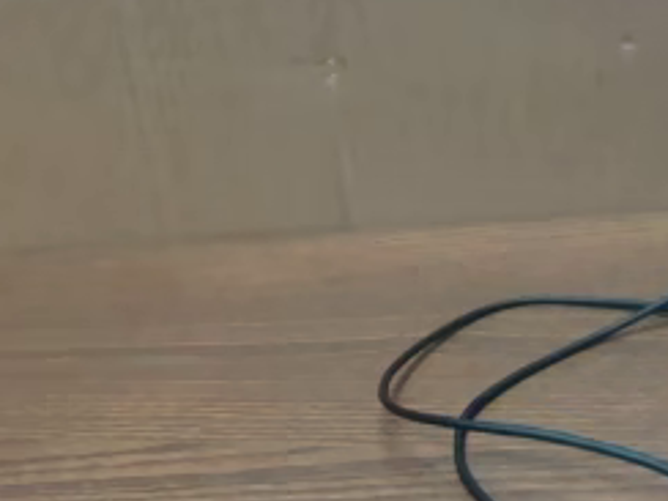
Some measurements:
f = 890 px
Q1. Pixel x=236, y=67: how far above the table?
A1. Its height is 0.126 m.

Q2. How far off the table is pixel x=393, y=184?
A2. It's 0.031 m up.

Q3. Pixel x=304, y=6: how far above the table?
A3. It's 0.161 m up.

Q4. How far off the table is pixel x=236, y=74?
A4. It's 0.121 m up.

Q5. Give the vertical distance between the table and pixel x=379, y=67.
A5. Its height is 0.114 m.

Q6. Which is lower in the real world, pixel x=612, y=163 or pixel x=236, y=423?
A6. Pixel x=236, y=423 is lower.

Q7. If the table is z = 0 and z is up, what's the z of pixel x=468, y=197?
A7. It's 0.017 m up.

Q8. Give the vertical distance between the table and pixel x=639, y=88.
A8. Its height is 0.083 m.

